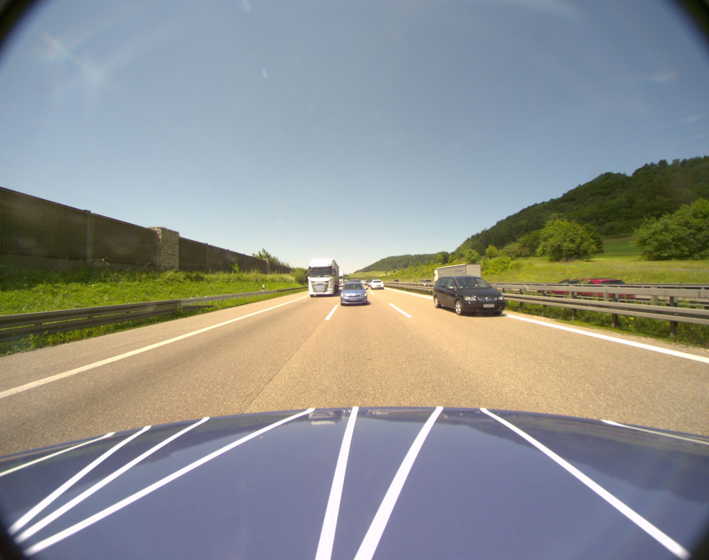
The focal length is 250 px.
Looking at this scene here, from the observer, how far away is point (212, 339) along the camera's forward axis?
7608mm

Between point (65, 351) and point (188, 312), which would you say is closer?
point (65, 351)

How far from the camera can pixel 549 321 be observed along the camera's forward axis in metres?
9.30

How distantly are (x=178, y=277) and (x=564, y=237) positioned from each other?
7597cm

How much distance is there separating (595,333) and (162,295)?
840 inches

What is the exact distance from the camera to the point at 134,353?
632 centimetres

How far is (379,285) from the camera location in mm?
40543

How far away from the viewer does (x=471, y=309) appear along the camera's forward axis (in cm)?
989

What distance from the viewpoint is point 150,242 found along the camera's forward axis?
18.5 m

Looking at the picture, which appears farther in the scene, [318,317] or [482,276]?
[482,276]

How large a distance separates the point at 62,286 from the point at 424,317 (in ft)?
53.2

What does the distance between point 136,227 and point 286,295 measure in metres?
15.7

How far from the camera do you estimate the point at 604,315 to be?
699 cm

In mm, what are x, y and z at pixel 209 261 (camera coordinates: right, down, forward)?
(-15603, -2274, 26538)

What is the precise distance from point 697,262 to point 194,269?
68.8 m

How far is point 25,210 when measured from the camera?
1114 cm

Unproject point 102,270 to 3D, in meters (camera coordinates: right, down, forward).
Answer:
(-14.22, -0.72, 13.99)

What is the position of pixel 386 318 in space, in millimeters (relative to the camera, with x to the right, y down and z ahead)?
(1269, 1513, 10504)

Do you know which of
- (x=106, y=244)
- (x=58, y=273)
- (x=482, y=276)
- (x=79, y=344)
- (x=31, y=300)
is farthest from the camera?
(x=482, y=276)

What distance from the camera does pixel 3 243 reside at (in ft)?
34.2

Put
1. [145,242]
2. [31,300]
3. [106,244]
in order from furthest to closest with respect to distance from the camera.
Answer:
[145,242]
[106,244]
[31,300]

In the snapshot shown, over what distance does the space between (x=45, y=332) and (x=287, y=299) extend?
1783cm

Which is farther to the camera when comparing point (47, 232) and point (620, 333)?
point (47, 232)
